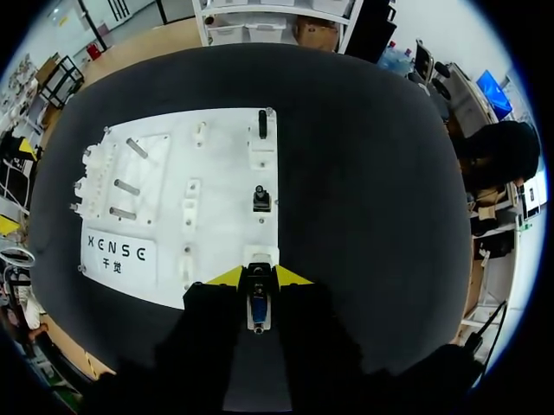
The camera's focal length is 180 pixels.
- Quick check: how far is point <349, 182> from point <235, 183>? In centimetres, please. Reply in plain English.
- Measured point to point, point <349, 182> and point <235, 183> are 13.7 cm apart.
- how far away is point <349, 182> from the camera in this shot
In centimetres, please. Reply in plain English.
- The z-distance from the camera to point <349, 182> is 20.9 cm.
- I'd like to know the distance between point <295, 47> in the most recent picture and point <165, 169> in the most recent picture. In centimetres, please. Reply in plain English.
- The real-world distance between point <295, 47> in the most recent picture and point <165, 169> in the most recent picture is approximately 35.4 cm.
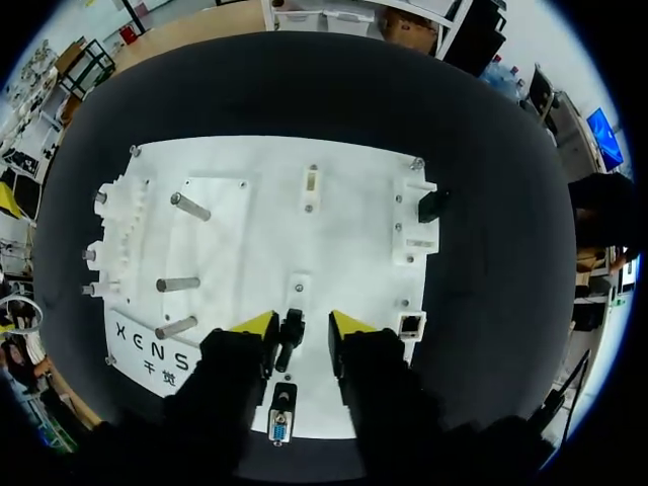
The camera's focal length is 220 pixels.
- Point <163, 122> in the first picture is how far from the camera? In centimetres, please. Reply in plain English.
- The z-distance from the camera to point <163, 122> in the first picture is 21.7 cm.
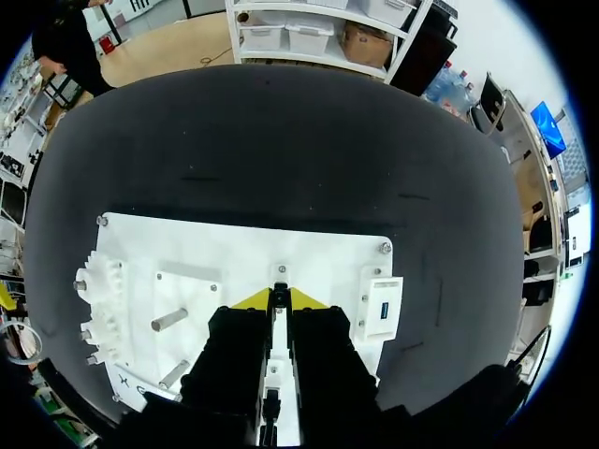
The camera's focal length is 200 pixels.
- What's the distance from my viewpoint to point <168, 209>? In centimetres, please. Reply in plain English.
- The camera sees point <168, 209> at a depth of 15.8 cm.
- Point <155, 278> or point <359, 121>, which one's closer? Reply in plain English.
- Between point <155, 278> and point <359, 121>, the nearer to the camera turns out to be point <155, 278>.
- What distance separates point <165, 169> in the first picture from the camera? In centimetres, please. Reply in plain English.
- Point <165, 169> in the first picture sits 19.8 cm from the camera.
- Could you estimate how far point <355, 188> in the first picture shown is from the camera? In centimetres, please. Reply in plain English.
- The scene depth at point <355, 188> in the first picture shown is 20.8 cm.
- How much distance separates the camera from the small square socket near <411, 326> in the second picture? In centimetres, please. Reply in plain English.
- The z-distance from the camera to the small square socket near <411, 326> in the second picture is 12.4 cm.
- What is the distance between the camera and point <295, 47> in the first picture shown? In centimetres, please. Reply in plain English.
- Point <295, 47> in the first picture shown has a depth from the camera of 28.4 cm.
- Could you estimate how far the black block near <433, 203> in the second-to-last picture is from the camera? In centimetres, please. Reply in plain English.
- Relative to the camera, the black block near <433, 203> in the second-to-last picture sits at a depth of 10.9 cm.
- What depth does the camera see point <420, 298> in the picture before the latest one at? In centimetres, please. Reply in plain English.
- The photo places point <420, 298> in the picture before the latest one at a depth of 13.9 cm.
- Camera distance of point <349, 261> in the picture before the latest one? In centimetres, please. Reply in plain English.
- The distance from the camera to point <349, 261> in the picture before the latest one is 14.6 cm.
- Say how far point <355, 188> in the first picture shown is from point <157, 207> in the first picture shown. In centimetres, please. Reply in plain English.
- Taking depth into account, point <355, 188> in the first picture shown and point <157, 207> in the first picture shown are 23.7 cm apart.
